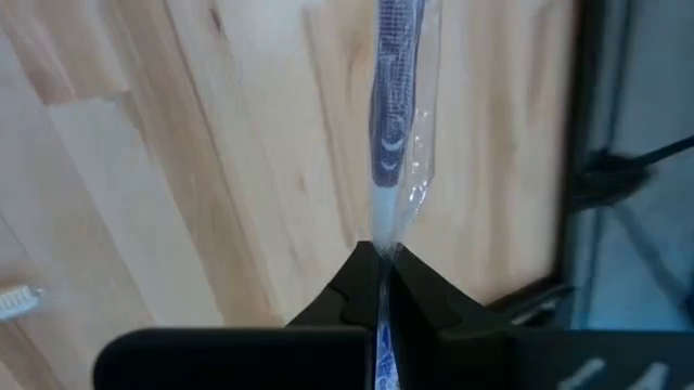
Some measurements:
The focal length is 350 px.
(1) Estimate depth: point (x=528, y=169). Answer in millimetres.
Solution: roughly 352 millimetres
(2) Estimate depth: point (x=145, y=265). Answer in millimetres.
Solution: roughly 240 millimetres
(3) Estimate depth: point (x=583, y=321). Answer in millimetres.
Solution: roughly 458 millimetres
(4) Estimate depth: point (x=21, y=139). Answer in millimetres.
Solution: roughly 192 millimetres
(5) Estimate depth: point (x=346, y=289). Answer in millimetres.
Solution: roughly 73 millimetres
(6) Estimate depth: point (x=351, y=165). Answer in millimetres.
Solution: roughly 275 millimetres
